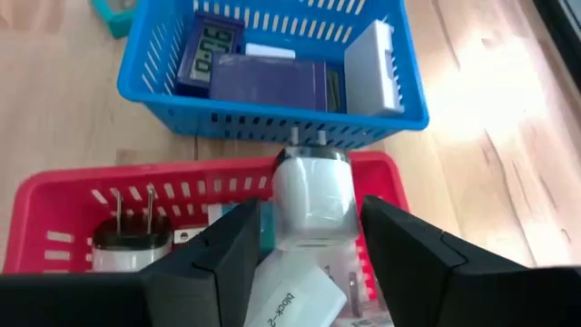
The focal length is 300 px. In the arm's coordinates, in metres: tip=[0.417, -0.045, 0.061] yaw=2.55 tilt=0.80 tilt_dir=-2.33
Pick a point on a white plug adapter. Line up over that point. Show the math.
White plug adapter: pixel (312, 200)
Going straight down, the gripper lands at: (317, 211)
Gap right in the image ≈ -0.004 m
Gap up in the image ≈ 0.001 m
Image right, in the arm's axes = (cos(yaw), sin(yaw)) = (cos(2.55), sin(2.55)) = (-0.830, 0.558)
Image up, in the arm's axes = (-sin(yaw), cos(yaw)) = (-0.558, -0.830)
Move = gap right · image right + gap up · image up = -0.004 · (-0.830, 0.558) + 0.001 · (-0.558, -0.830) = (0.003, -0.003) m
Target = tip + move = (0.417, -0.045) + (0.003, -0.003) = (0.420, -0.048) m
Length of the move = √(0.003² + (-0.003)²) = 0.004 m
Lined up before the move (within 0.02 m)? 0.004 < 0.02, so yes
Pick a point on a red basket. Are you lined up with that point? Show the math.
Red basket: pixel (54, 196)
Going straight down, the gripper lands at: (317, 211)
Gap right in the image ≈ -0.102 m
Gap up in the image ≈ 0.006 m
Image right, in the arm's axes = (cos(yaw), sin(yaw)) = (cos(2.55), sin(2.55)) = (-0.830, 0.558)
Image up, in the arm's axes = (-sin(yaw), cos(yaw)) = (-0.558, -0.830)
Move = gap right · image right + gap up · image up = -0.102 · (-0.830, 0.558) + 0.006 · (-0.558, -0.830) = (0.081, -0.062) m
Target = tip + move = (0.417, -0.045) + (0.081, -0.062) = (0.498, -0.107) m
Length of the move = √(0.081² + (-0.062)²) = 0.102 m
Lined up (within 0.02 m)? 0.102 ≥ 0.02, so no
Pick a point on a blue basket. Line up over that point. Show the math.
Blue basket: pixel (271, 118)
Going straight down, the gripper lands at: (317, 211)
Gap right in the image ≈ -0.016 m
Gap up in the image ≈ 0.051 m
Image right, in the arm's axes = (cos(yaw), sin(yaw)) = (cos(2.55), sin(2.55)) = (-0.830, 0.558)
Image up, in the arm's axes = (-sin(yaw), cos(yaw)) = (-0.558, -0.830)
Move = gap right · image right + gap up · image up = -0.016 · (-0.830, 0.558) + 0.051 · (-0.558, -0.830) = (-0.015, -0.051) m
Target = tip + move = (0.417, -0.045) + (-0.015, -0.051) = (0.402, -0.096) m
Length of the move = √((-0.015)² + (-0.051)²) = 0.053 m
Lined up before the move (within 0.02 m)? 0.053 ≥ 0.02, so no
